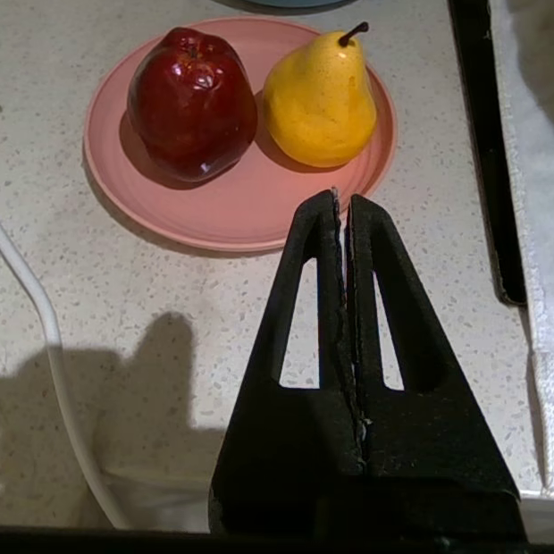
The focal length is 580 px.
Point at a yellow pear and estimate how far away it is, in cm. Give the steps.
Position in the image: (318, 92)
Opposite edges: (313, 40), (326, 167)
Size in pixels = sqrt((326 - 313)^2 + (167 - 40)^2) = 128 px
Physical size: about 7.2 cm
Distance from the camera = focal length * physical size / size in pixels = 580 * 7.2 / 128 = 32.6 cm
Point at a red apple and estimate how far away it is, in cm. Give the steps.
Position in the image: (191, 108)
Opposite edges: (157, 45), (230, 166)
Size in pixels = sqrt((230 - 157)^2 + (166 - 45)^2) = 141 px
Physical size: about 7.4 cm
Distance from the camera = focal length * physical size / size in pixels = 580 * 7.4 / 141 = 30.4 cm
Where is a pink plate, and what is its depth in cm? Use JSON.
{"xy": [227, 215], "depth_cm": 33.3}
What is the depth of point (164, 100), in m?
0.288
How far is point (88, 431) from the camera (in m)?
0.271
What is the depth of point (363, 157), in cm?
35.3
